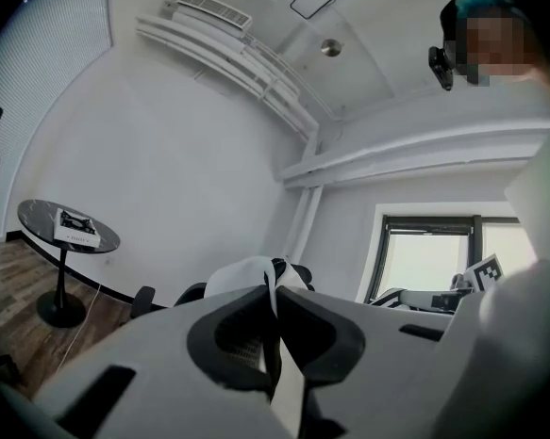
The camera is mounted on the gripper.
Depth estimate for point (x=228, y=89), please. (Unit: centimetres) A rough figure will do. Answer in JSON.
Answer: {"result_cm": 153}
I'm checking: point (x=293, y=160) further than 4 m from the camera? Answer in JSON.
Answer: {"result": false}
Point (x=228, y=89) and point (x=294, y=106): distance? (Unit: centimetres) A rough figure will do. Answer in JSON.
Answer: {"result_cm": 100}
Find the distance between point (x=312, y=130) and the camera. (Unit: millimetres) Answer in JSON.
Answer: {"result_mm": 1723}
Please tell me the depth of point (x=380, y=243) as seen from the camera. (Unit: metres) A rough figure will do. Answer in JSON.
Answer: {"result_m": 1.30}
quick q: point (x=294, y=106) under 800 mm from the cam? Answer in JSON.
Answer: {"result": false}
